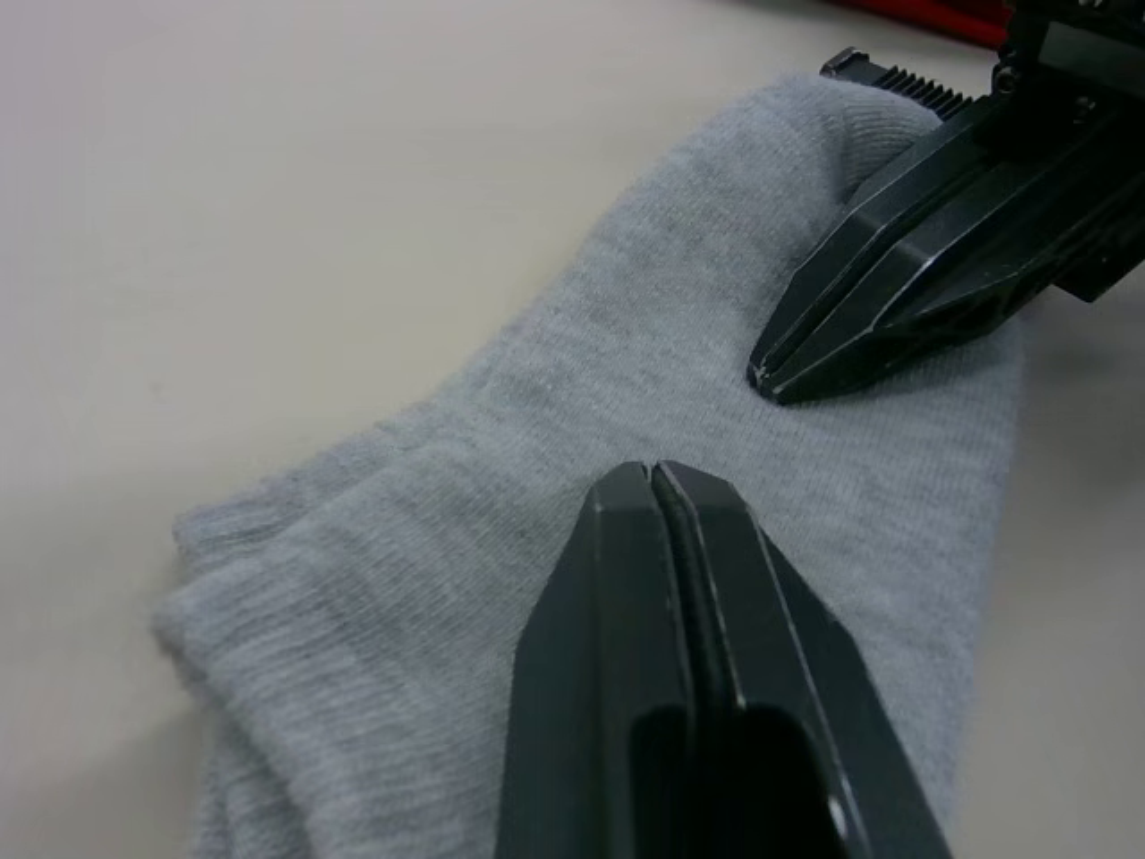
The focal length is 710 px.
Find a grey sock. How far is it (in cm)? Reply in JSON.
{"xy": [347, 621], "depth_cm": 7.5}
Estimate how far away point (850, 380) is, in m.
0.117
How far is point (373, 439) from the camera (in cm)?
10.1
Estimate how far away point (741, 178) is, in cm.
13.1
